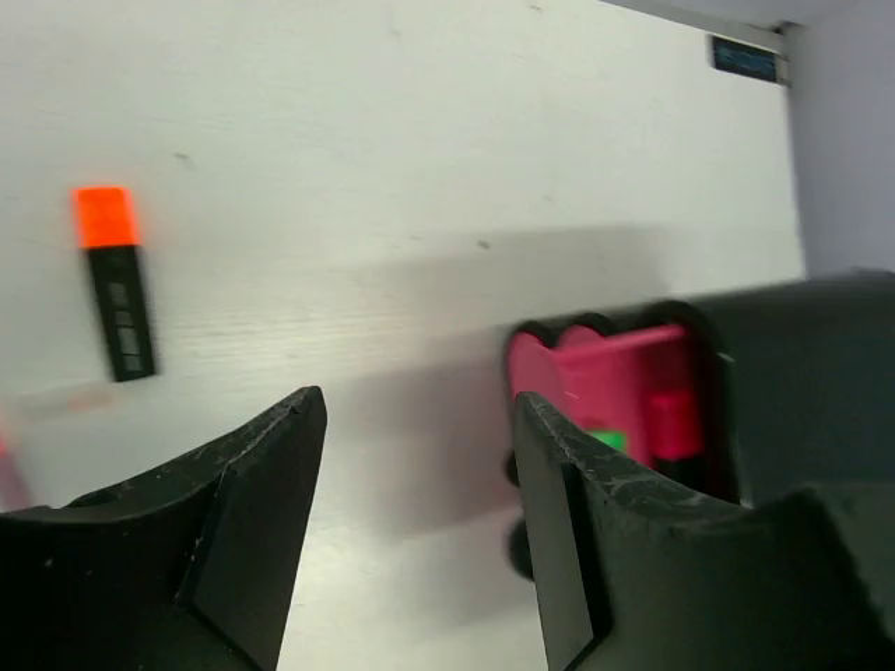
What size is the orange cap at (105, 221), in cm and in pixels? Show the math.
Real span ≈ 3.3 cm
Endpoints: (103, 186), (108, 246)
Span in pixels = √((108 − 103)² + (246 − 186)²) = 60 px
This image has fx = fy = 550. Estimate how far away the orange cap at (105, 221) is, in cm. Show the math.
Depth = focal length × real span ÷ span in pixels = 550 × 3.3 ÷ 60 = 30.2 cm
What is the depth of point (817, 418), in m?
0.27
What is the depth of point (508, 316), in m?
0.41
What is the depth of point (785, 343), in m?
0.26
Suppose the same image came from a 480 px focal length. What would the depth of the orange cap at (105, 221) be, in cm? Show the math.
Depth = focal length × real span ÷ span in pixels = 480 × 3.3 ÷ 60 = 26.4 cm
